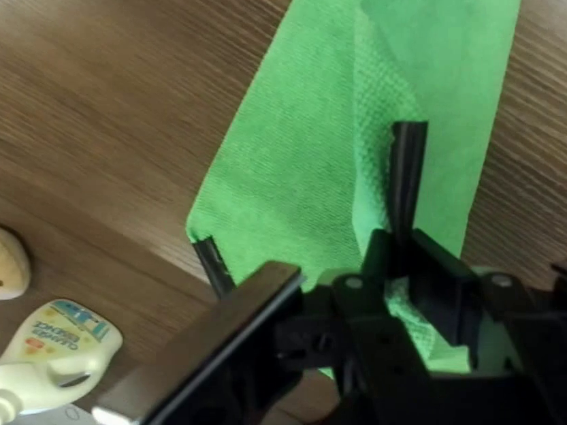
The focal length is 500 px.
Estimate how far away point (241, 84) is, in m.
0.279
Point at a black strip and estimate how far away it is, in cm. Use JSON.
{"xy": [407, 166], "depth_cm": 15.1}
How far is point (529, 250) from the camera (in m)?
0.290
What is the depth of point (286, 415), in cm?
11.3
